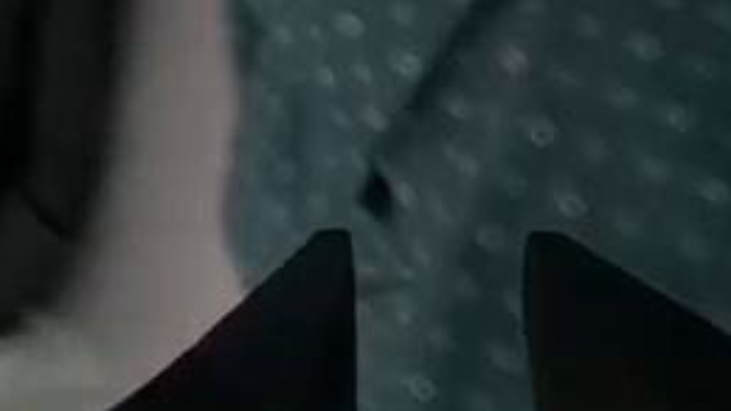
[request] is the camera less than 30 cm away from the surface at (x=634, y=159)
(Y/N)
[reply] Y
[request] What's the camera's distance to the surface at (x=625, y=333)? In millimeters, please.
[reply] approx. 79 mm
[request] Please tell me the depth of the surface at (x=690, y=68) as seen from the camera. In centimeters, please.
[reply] approx. 14.0 cm
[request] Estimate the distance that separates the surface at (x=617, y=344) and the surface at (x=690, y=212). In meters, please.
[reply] approx. 0.070 m
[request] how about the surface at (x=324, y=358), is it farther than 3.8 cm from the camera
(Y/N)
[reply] Y
